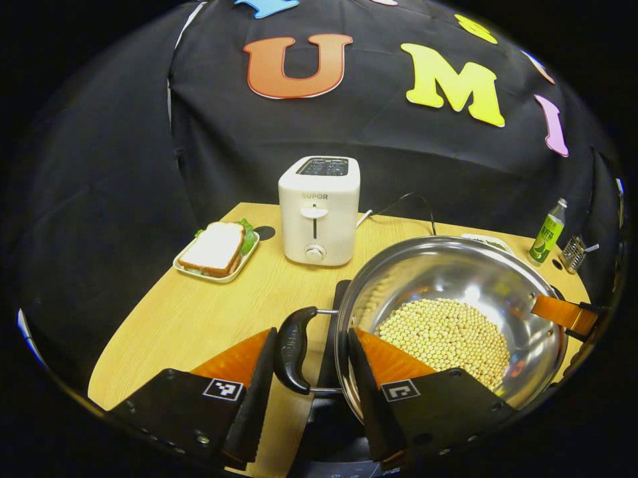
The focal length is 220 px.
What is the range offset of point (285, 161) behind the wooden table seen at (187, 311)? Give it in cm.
31

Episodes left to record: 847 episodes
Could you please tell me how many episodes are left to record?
There are 847 episodes left to record.

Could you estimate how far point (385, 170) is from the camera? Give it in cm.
55

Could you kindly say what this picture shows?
The picture shows a gripper at the handle of a metal pan of pale beans, with a toaster and a sandwich on a wooden table in front of a black backdrop with colourful letters.

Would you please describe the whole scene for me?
A gripper holds the handle of a shiny metal pan containing pale, round beans over a light wooden table. A white toaster, a sandwich on a small tray and a green bottle are also on the table. Behind them hangs a dark cloth decorated with colourful letters.

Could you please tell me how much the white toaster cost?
I'm sorry, but the toaster's price can't be told from the photo.

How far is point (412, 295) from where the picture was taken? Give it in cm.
22

